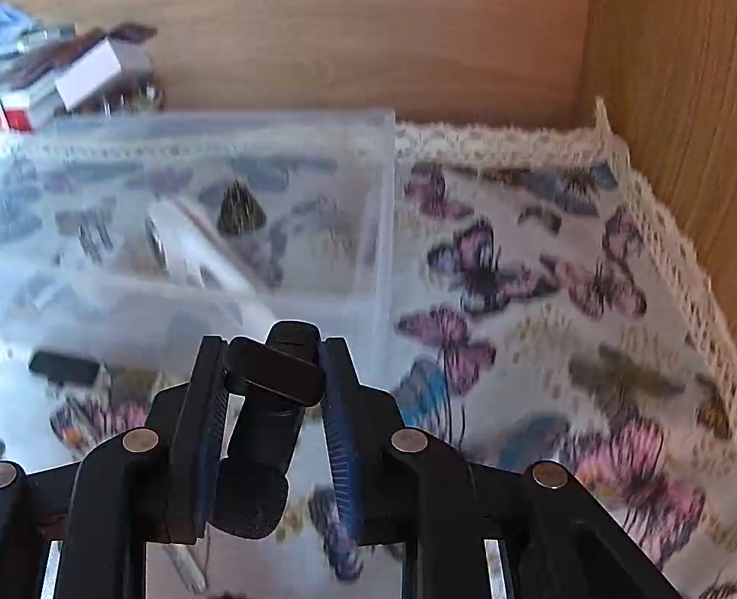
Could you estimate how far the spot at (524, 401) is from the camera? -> approx. 20.6 centimetres
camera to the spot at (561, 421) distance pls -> approx. 18.7 centimetres
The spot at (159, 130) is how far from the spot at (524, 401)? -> approx. 33.7 centimetres
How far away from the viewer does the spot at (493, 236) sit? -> approx. 29.8 centimetres
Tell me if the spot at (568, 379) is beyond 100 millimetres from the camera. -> yes
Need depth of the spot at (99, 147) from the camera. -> approx. 33.4 centimetres
